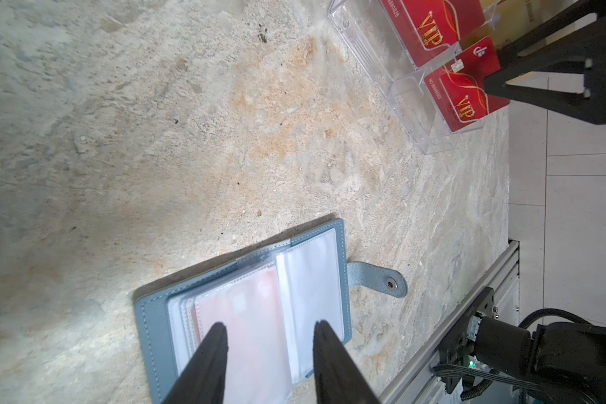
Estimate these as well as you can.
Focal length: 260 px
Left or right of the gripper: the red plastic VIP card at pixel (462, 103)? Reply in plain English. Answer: In the photo, the red plastic VIP card at pixel (462, 103) is found to the right of the gripper.
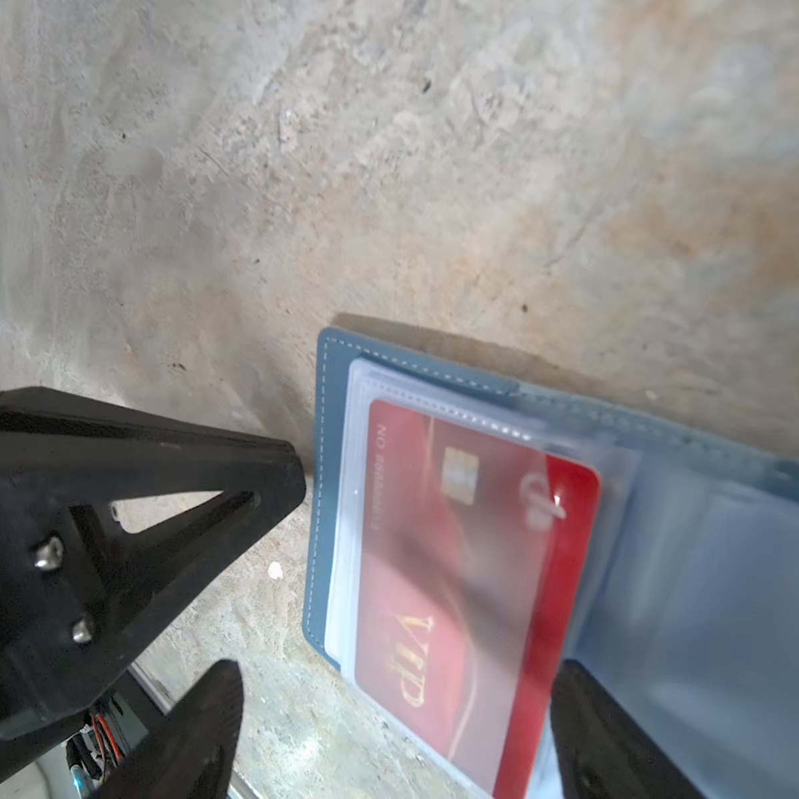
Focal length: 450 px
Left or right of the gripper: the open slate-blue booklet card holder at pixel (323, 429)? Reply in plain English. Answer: In the photo, the open slate-blue booklet card holder at pixel (323, 429) is found to the left of the gripper.
